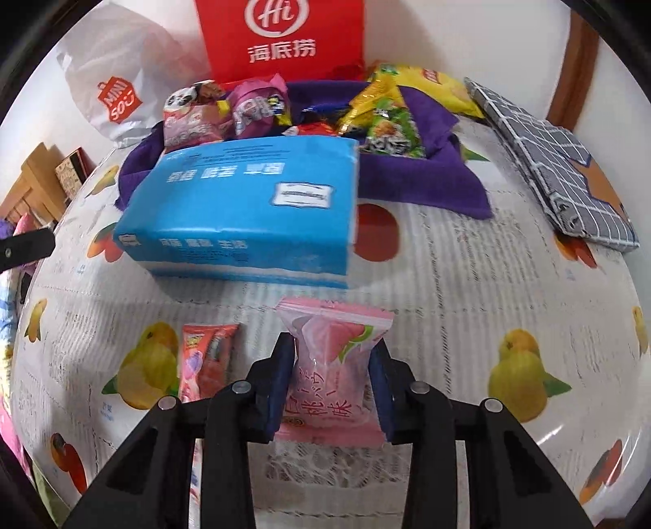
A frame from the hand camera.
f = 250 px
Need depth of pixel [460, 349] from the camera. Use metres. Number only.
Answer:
0.133
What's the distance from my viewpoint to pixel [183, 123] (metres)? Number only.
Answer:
0.165
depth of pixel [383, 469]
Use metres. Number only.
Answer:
0.098
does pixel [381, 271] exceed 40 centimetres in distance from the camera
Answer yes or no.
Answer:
no
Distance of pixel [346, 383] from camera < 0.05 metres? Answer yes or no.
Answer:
no
